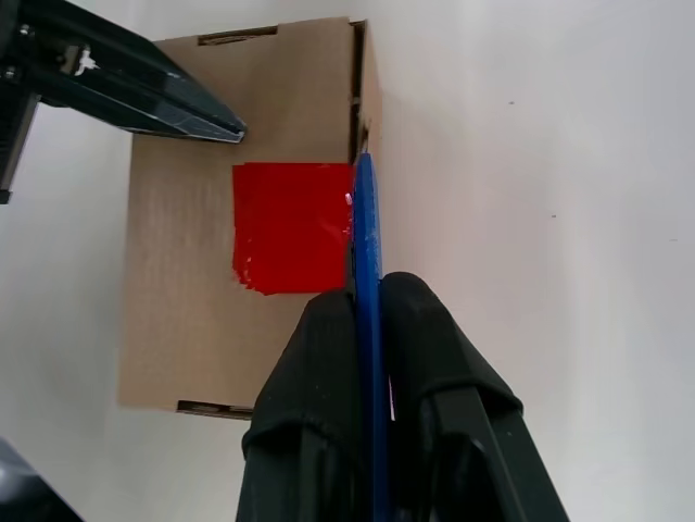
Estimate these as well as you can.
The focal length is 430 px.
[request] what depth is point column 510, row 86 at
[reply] Approximately 8.4 inches
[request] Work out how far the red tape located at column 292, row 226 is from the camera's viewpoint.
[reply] Approximately 5.5 inches
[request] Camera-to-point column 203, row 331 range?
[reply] Approximately 5.7 inches
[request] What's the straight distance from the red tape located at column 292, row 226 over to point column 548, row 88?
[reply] Approximately 6.1 inches
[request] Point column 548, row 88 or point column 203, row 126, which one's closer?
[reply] Point column 203, row 126
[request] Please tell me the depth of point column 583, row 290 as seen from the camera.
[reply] Approximately 7.8 inches
